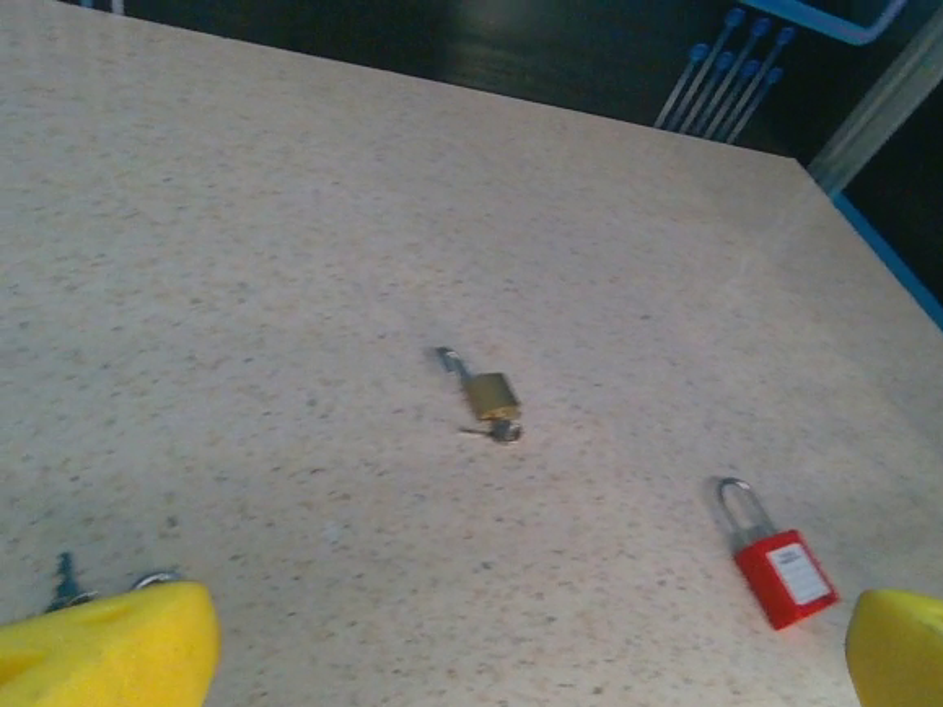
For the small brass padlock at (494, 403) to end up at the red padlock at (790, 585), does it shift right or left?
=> right
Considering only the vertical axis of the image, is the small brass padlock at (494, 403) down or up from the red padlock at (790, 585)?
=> up
